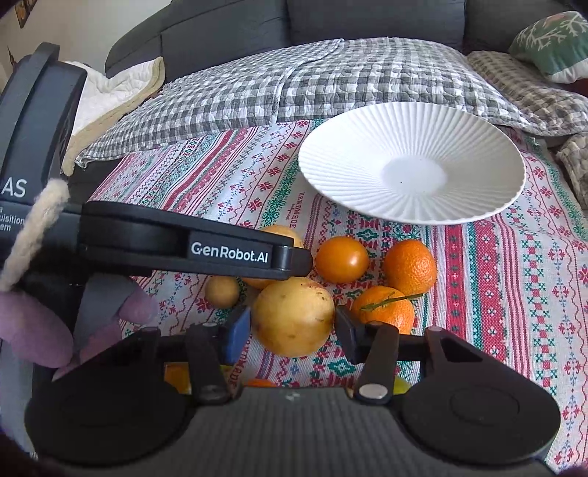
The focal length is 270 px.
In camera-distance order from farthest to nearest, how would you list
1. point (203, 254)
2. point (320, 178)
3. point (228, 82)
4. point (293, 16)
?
1. point (293, 16)
2. point (228, 82)
3. point (320, 178)
4. point (203, 254)

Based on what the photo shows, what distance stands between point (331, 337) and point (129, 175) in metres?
0.479

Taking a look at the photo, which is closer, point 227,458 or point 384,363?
point 227,458

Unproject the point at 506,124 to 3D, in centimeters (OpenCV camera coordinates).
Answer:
(25.4, -14.9, 22.4)

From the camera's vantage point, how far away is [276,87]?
371 mm

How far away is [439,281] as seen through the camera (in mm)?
170

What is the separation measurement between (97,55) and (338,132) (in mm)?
1851

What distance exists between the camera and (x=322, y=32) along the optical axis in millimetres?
645

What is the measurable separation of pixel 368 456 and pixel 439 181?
247mm

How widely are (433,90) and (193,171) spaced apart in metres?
0.352

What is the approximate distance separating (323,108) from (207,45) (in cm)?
80.5

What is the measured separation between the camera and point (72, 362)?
84 mm

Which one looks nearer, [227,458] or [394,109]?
[227,458]

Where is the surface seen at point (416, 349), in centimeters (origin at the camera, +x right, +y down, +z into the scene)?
(4.4, 3.5, 8.5)

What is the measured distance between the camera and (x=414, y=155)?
258 millimetres

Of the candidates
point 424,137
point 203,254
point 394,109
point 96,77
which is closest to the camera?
point 203,254

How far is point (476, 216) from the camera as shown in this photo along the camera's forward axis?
0.478 feet

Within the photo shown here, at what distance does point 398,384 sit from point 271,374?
80 mm

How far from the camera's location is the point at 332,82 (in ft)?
1.136

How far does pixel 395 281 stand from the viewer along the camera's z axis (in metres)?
0.157

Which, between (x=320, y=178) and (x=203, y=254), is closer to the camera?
(x=203, y=254)

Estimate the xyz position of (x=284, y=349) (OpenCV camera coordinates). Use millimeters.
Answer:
(-4, 57, 148)

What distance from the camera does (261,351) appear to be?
172 mm
